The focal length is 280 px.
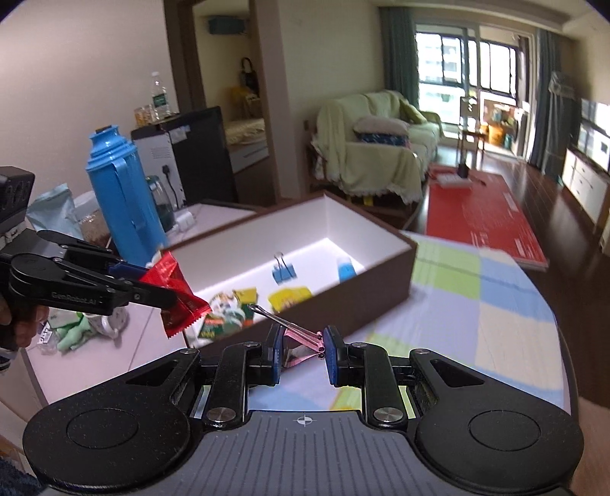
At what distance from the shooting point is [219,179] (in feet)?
3.801

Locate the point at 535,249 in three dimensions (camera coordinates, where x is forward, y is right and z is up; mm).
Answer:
(665, 713, 43)

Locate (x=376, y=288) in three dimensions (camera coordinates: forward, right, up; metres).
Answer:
(0.394, 0.101, -0.036)

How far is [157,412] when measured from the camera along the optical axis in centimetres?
5.1

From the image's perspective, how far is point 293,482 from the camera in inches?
1.52

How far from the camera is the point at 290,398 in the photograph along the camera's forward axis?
34.5 centimetres

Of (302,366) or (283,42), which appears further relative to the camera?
(283,42)

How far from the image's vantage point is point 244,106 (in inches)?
169.04

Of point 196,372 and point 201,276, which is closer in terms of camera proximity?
point 196,372

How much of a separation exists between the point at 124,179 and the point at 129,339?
30.2 centimetres

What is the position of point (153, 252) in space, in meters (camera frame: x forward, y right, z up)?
(0.582, -0.344, 0.025)

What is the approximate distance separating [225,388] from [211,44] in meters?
5.194

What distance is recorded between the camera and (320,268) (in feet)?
1.829

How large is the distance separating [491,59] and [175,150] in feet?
17.911

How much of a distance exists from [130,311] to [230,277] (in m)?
0.230

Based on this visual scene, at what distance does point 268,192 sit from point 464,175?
2076mm

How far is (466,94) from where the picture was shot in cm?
345.1

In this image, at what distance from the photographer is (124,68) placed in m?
0.823

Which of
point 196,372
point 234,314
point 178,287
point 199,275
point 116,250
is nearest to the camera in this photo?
point 196,372

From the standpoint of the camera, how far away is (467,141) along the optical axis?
12.118 feet

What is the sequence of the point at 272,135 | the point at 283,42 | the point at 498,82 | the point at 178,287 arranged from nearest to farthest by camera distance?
the point at 178,287 → the point at 283,42 → the point at 272,135 → the point at 498,82

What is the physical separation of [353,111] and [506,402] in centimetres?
252.0

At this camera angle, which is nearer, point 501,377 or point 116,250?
point 501,377
